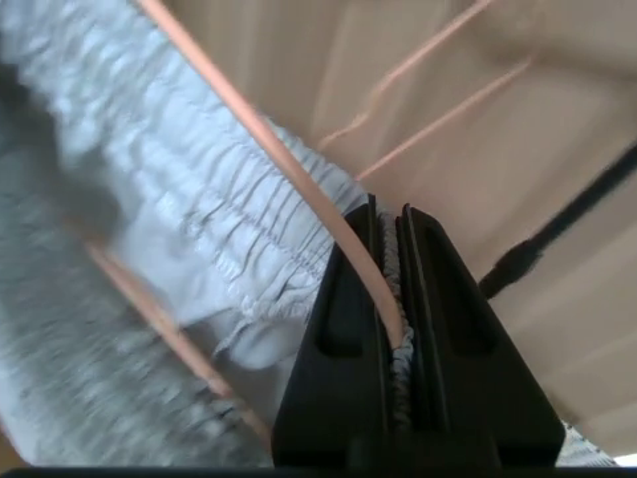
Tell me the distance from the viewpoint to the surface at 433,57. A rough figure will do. Maybe 55 centimeters.
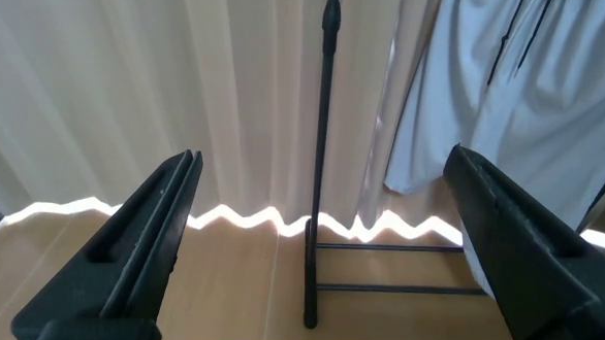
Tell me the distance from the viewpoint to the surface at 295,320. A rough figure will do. Maybe 104 centimeters.
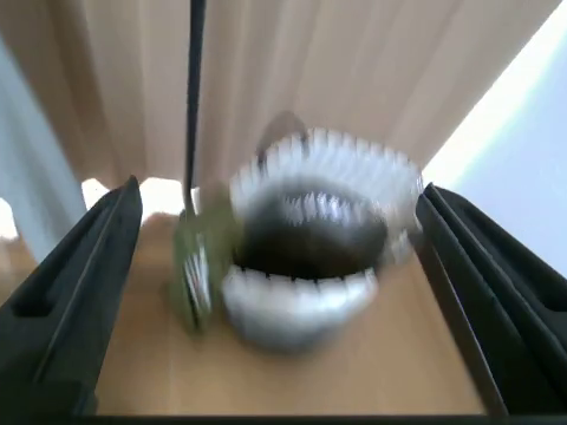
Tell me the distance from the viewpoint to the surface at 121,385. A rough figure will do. Maybe 89 centimeters.
